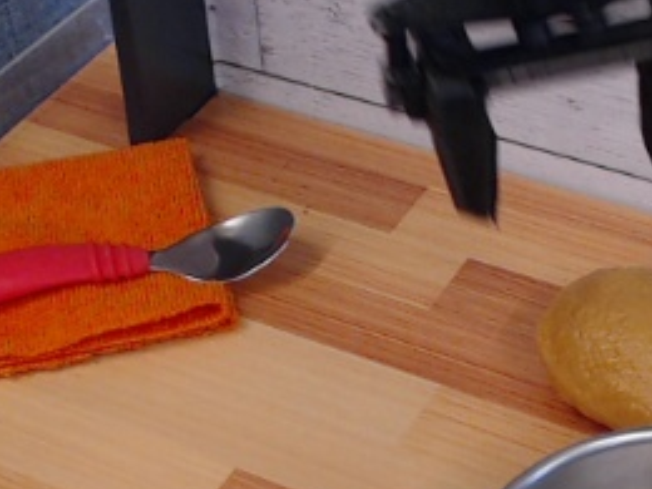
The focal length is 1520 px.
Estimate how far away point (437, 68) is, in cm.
38.7
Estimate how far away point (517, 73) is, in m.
0.40
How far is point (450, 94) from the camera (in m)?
0.39
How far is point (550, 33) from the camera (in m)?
0.40
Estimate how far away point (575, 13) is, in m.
0.38
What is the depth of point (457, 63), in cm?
38.8
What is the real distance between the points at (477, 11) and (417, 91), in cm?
2.8
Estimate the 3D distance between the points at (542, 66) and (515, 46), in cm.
0.9
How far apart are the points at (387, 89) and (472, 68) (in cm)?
2.3
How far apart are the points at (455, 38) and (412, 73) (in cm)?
1.4
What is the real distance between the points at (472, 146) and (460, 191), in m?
0.02
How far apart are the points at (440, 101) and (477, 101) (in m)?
0.01
